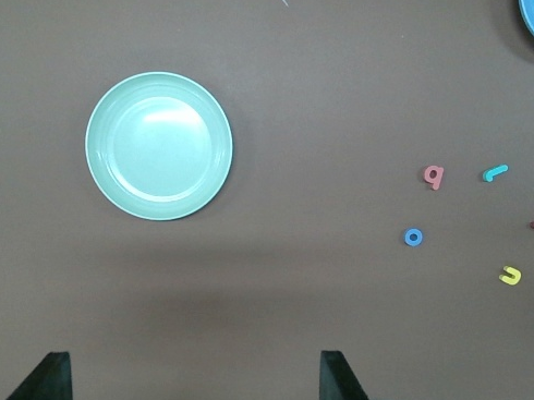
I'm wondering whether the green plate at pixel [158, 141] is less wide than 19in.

Yes.

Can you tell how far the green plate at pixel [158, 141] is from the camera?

584mm.

